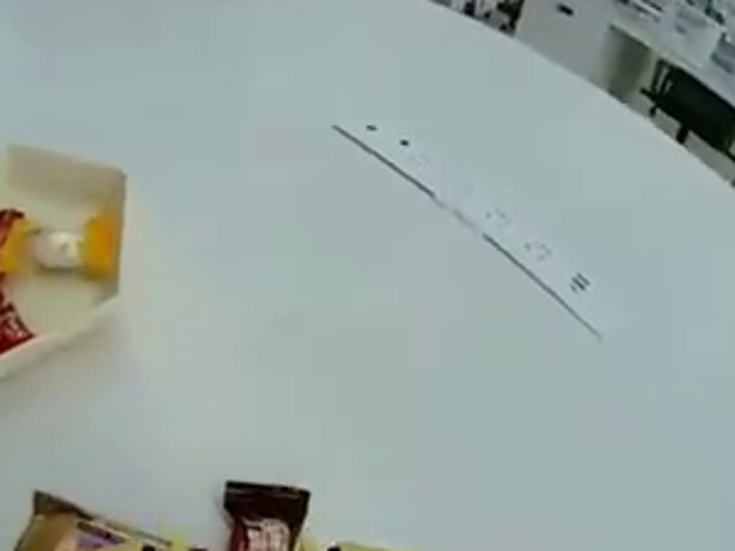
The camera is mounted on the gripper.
[INFO] the brown wrapper at pixel 70,532 camera range: 166 mm
[INFO] the large white oval desk at pixel 451,394 z distance from camera: 286 mm
[INFO] Euclidean the large white oval desk at pixel 451,394–pixel 28,407: 228 mm
